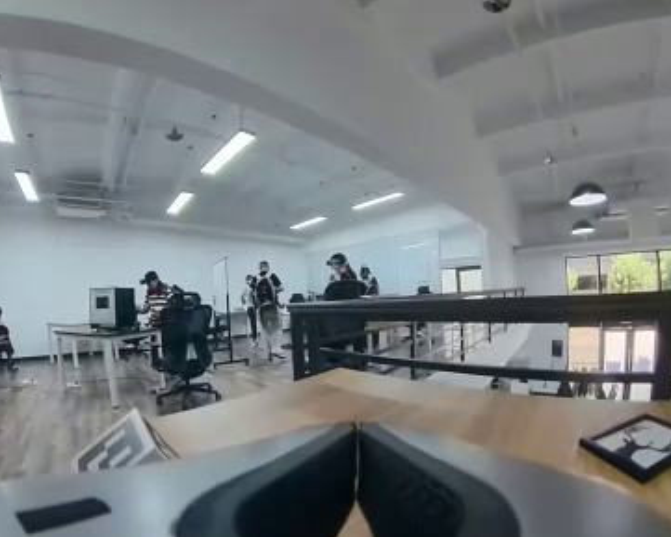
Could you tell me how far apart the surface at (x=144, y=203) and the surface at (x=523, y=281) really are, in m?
~7.320 m
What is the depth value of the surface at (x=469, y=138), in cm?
~349.0 cm
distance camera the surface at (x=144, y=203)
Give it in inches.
~179.9 in
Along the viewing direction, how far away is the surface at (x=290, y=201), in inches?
~236.2 in
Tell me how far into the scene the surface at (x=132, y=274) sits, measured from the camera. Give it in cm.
~439.8 cm
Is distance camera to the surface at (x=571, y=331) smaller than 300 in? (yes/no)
yes
